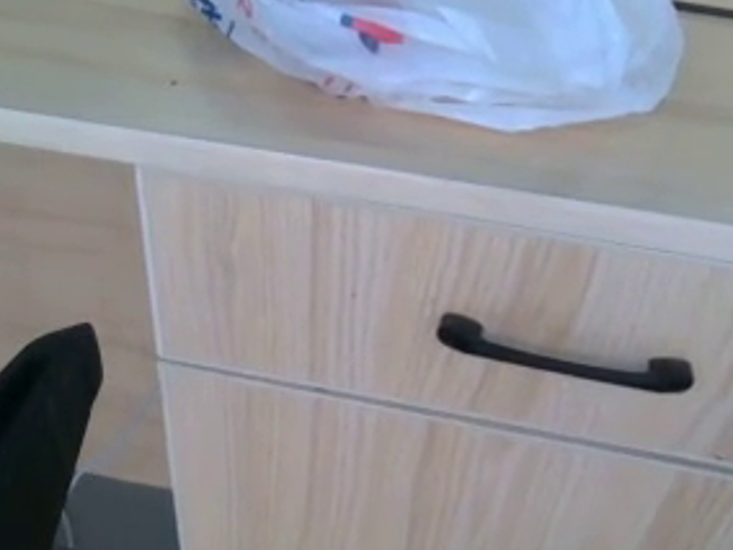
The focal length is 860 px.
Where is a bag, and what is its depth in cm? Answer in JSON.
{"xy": [530, 37], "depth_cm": 34.8}
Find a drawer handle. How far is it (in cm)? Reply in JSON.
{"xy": [667, 378], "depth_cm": 42.2}
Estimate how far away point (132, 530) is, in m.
1.30
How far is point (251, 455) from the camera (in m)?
0.54
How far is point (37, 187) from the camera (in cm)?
100.7
